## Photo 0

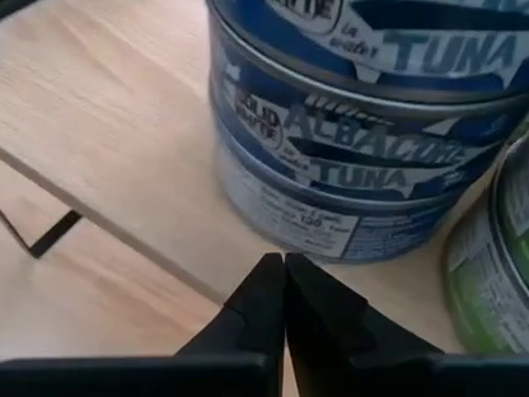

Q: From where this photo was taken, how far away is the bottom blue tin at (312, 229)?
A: The bottom blue tin at (312, 229) lies at roughly 11.6 centimetres from the camera.
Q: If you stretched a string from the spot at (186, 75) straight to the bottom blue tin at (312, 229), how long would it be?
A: In the real scene, the spot at (186, 75) and the bottom blue tin at (312, 229) are separated by 9.9 centimetres, point to point.
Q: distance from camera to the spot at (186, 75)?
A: The estimated depth of the spot at (186, 75) from the camera is 17.7 centimetres.
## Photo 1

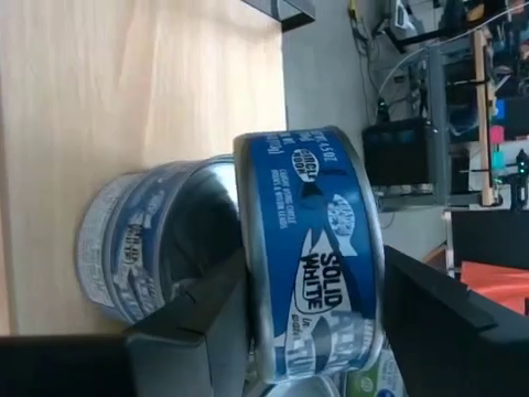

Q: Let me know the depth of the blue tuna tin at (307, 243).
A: The blue tuna tin at (307, 243) appears at a camera distance of 8.7 centimetres.
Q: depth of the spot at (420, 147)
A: The spot at (420, 147) appears at a camera distance of 243.8 centimetres.
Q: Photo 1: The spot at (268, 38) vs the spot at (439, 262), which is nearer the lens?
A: Checking the spot at (268, 38) against the spot at (439, 262), the one with less depth is the spot at (268, 38).
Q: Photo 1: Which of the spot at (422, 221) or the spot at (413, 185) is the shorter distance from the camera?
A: Of the spot at (413, 185) and the spot at (422, 221), the one nearer the lens is the spot at (413, 185).
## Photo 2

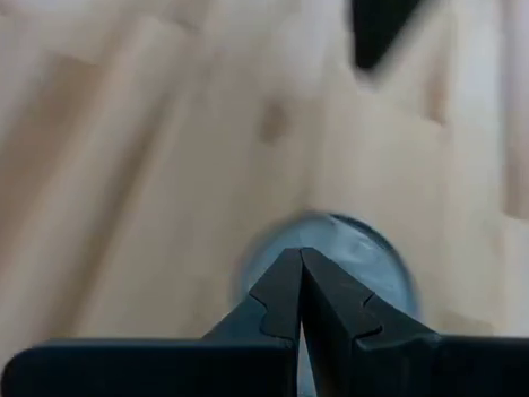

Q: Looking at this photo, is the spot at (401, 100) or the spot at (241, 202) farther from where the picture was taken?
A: In terms of distance to the camera, between the spot at (401, 100) and the spot at (241, 202) the larger belongs to the spot at (401, 100).
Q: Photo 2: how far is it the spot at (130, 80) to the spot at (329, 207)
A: The vector from the spot at (130, 80) to the spot at (329, 207) has a length of 15.2 centimetres.
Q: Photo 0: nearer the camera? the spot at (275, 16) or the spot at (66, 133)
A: Of the spot at (275, 16) and the spot at (66, 133), the camera is closer to the spot at (275, 16).
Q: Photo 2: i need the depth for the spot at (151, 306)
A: The range from the camera to the spot at (151, 306) is 18.8 centimetres.
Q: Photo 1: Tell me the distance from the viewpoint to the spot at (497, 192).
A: The camera sees the spot at (497, 192) at a depth of 241.1 centimetres.
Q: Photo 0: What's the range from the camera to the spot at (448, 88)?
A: The range from the camera to the spot at (448, 88) is 7.5 centimetres.
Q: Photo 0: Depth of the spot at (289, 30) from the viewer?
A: Measured from the camera, the spot at (289, 30) is 7.6 centimetres away.
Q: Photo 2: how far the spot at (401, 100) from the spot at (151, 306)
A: The Euclidean distance from the spot at (401, 100) to the spot at (151, 306) measures 21.1 centimetres.
